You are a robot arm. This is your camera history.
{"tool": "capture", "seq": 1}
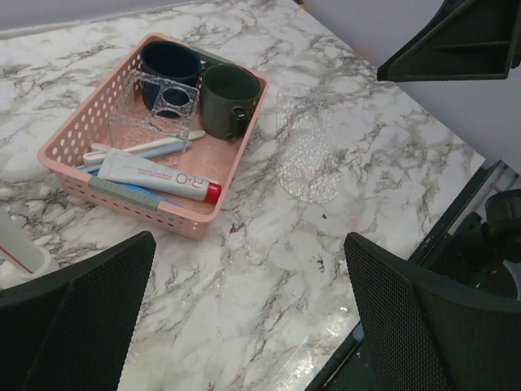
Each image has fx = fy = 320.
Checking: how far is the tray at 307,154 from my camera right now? 22.6 inches
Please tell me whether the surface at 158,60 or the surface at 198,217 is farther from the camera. the surface at 158,60
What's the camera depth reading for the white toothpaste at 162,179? 16.9 inches
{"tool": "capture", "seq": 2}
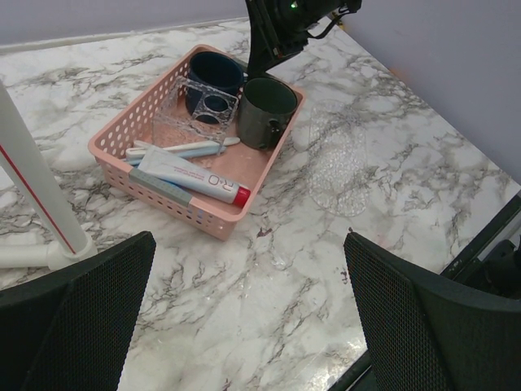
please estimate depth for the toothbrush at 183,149 18.8 inches
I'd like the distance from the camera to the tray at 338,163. 23.3 inches
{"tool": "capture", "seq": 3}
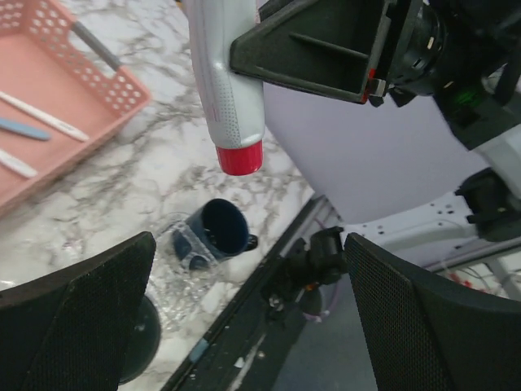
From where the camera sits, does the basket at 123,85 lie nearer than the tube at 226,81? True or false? false
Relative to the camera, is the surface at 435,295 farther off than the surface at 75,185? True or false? false
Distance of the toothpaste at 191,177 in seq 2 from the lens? 17.8 inches
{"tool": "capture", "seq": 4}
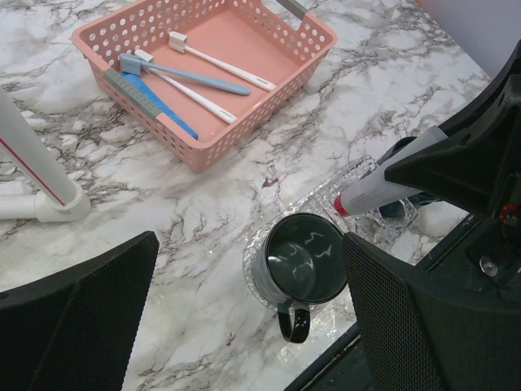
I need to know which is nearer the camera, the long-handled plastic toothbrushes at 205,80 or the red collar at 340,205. the red collar
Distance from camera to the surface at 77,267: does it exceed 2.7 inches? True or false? true
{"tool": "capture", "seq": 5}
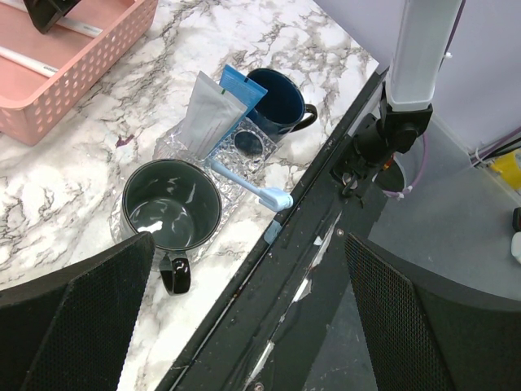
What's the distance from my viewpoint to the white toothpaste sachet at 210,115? 11.5 inches
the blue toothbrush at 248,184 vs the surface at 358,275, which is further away the blue toothbrush at 248,184
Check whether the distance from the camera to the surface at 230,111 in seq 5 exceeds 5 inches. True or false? true
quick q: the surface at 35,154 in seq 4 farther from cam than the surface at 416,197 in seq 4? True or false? false
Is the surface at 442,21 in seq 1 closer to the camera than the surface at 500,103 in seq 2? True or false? true
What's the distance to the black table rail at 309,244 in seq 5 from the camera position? 17.9 inches
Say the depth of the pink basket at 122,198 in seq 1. 14.1 inches
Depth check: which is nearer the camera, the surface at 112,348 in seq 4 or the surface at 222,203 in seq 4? the surface at 112,348 in seq 4
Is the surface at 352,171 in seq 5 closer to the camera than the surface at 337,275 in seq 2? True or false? false
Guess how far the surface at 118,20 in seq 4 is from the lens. 15.4 inches
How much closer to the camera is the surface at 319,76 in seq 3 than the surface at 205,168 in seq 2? 12.9 inches
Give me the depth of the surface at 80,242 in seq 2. 13.1 inches
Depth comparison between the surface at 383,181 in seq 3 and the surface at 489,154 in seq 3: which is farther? the surface at 383,181 in seq 3
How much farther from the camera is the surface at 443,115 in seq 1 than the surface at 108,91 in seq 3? 10.6 inches
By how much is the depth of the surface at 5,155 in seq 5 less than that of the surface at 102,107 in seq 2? 7.8 inches
